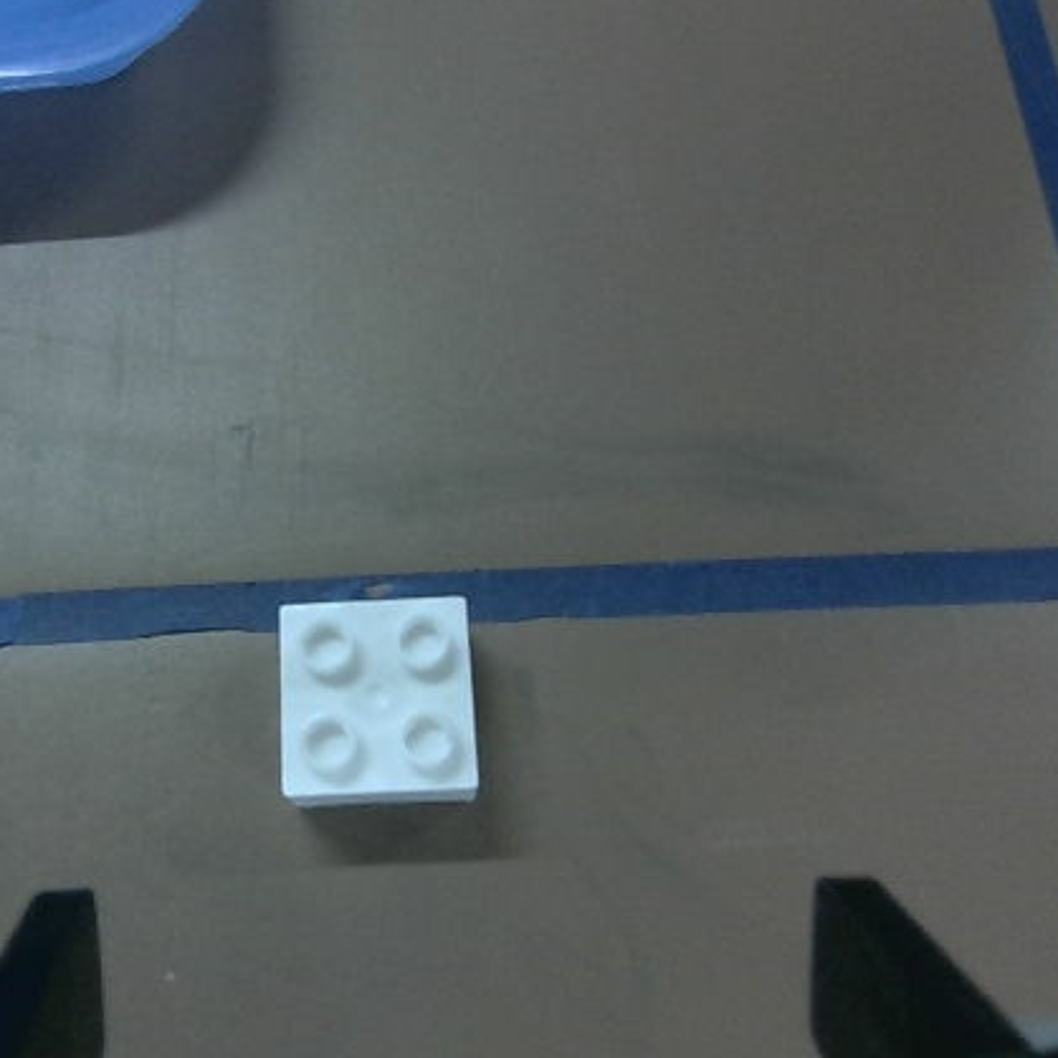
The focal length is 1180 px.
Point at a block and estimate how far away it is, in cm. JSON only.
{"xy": [375, 694], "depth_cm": 19.7}
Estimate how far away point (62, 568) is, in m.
0.227
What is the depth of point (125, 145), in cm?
25.9
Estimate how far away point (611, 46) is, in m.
0.263
